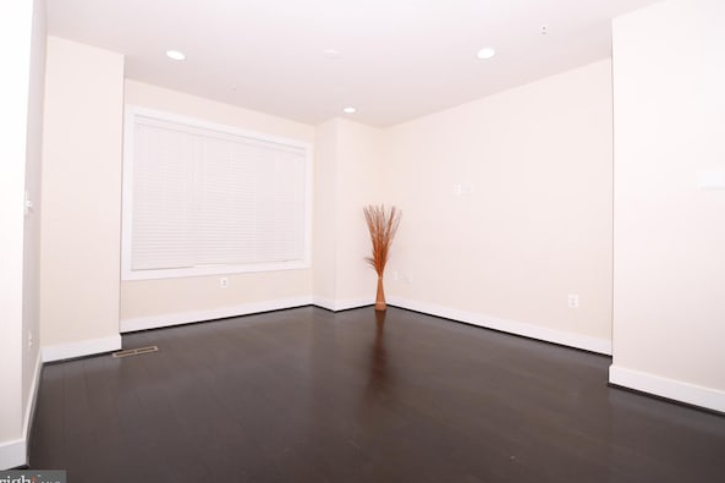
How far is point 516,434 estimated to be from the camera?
6.18 feet

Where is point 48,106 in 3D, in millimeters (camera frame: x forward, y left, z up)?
(2899, 2561, 1101)

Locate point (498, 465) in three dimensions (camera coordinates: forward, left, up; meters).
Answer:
(1.64, -0.64, -1.06)

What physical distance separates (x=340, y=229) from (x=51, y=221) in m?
2.96

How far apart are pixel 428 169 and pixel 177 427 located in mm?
3939

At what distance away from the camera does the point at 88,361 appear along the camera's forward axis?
2.97m

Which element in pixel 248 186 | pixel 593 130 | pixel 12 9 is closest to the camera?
pixel 12 9

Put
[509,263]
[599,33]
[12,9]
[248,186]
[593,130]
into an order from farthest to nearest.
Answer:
[248,186] > [509,263] > [593,130] > [599,33] > [12,9]

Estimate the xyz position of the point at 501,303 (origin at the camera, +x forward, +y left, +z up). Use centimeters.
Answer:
(389, -158, -70)

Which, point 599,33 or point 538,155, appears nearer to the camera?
point 599,33

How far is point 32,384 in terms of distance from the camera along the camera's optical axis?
2207mm

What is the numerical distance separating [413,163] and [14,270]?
423 cm

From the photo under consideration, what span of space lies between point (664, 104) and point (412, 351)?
2.70 metres

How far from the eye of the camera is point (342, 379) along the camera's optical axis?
2.61 metres

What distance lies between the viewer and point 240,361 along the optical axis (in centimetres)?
299

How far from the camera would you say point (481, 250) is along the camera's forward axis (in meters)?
4.10

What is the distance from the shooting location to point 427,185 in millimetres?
4761

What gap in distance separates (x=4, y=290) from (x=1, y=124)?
76cm

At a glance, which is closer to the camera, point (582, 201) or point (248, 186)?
point (582, 201)

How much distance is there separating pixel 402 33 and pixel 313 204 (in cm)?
294

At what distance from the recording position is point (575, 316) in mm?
3308

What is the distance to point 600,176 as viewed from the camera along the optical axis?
10.2 feet

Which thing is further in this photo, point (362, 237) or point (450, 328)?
point (362, 237)
